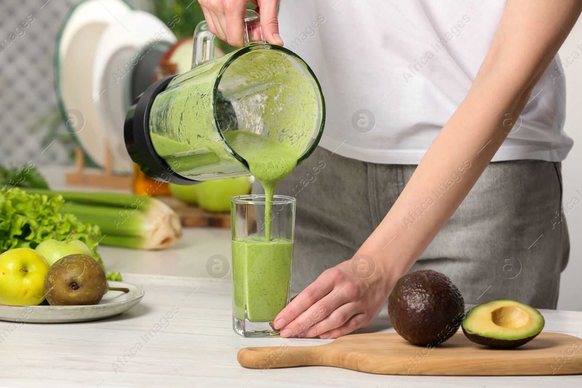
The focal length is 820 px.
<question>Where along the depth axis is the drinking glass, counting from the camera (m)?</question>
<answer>0.804 meters.</answer>
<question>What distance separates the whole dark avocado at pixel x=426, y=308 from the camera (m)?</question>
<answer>0.741 meters.</answer>
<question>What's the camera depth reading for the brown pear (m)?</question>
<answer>0.829 meters.</answer>
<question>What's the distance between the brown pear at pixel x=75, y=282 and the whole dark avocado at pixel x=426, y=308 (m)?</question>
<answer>0.354 meters.</answer>
